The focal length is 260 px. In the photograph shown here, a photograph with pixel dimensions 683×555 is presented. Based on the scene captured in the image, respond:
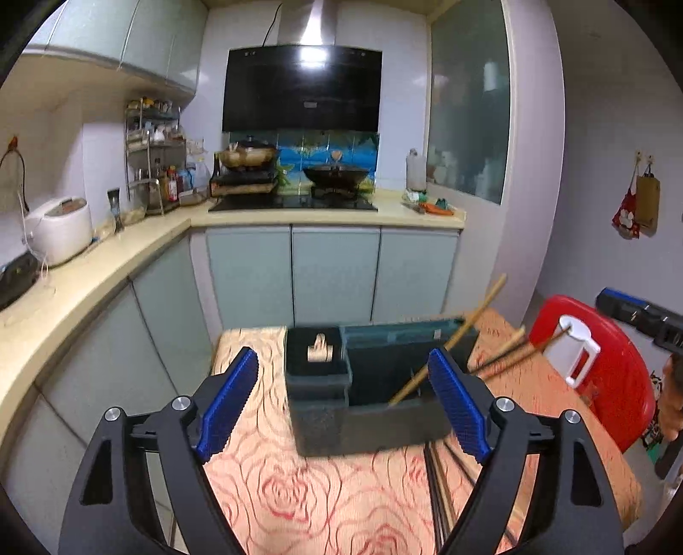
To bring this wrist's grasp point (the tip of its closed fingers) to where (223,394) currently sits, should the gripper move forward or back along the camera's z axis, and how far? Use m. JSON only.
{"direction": "back", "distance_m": 0.052}

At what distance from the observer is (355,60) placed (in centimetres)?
104.2

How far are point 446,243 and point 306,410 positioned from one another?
3.538 feet

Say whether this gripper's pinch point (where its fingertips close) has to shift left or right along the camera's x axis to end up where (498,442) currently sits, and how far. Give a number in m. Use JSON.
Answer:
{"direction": "right", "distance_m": 0.045}

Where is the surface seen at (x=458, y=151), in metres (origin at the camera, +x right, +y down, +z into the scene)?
(0.574, -0.644, 1.082)

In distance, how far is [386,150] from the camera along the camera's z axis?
4.650ft

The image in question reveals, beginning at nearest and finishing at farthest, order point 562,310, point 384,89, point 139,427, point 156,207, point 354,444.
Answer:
point 139,427, point 354,444, point 562,310, point 156,207, point 384,89

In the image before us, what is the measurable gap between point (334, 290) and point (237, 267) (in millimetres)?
438

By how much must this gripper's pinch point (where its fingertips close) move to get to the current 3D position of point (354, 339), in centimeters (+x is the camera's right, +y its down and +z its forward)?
(1.4, 2.0, 12.4)

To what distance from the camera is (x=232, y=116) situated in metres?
1.113

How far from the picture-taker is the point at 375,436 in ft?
0.862

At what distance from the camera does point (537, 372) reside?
404 millimetres

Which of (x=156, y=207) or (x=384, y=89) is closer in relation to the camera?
(x=156, y=207)

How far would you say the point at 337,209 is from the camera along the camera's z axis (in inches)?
42.19

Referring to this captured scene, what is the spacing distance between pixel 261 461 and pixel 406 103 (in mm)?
1732

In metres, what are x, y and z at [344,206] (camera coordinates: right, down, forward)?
(0.015, -0.340, 1.132)

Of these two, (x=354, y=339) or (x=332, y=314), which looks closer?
(x=354, y=339)

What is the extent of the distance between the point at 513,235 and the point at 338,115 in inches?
40.92

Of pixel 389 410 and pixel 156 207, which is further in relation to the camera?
pixel 156 207

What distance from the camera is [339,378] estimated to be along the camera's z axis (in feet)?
0.682

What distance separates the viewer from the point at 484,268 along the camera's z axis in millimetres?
955

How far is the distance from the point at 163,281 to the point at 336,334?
784mm

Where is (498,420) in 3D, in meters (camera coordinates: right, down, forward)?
(0.049, 0.043, 0.064)

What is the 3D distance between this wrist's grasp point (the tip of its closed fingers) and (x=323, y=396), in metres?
0.111

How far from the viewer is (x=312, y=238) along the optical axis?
3.436ft

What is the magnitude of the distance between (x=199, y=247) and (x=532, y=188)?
1364mm

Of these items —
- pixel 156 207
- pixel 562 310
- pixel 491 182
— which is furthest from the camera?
pixel 156 207
